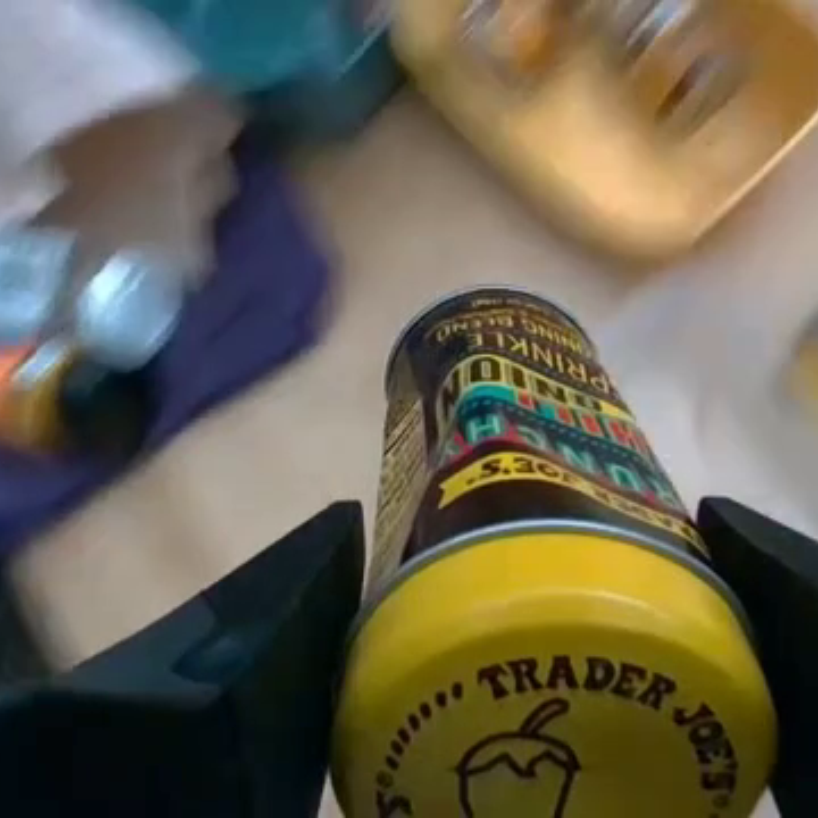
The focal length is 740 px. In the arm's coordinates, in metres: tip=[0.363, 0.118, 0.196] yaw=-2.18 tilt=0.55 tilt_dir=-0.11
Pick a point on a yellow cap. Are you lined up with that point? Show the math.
Yellow cap: at (546, 680)
Going straight down, the gripper lands at: (541, 536)
Error right in the picture ≈ 0.007 m
Error up in the picture ≈ -0.012 m
Picture right, in the arm's axes = (cos(yaw), sin(yaw)) = (cos(-2.18), sin(-2.18)) = (-0.572, -0.820)
Picture up, in the arm's axes = (-sin(yaw), cos(yaw)) = (0.820, -0.572)
Move = error right · picture right + error up · picture up = 0.007 · (-0.572, -0.820) + (-0.012) · (0.820, -0.572) = (-0.014, 0.001) m
New position = tip + move = (0.363, 0.118) + (-0.014, 0.001) = (0.349, 0.119) m
Length of the move = √((-0.014)² + 0.001²) = 0.014 m
Lined up (within 0.02 m)? 0.014 < 0.02, so yes
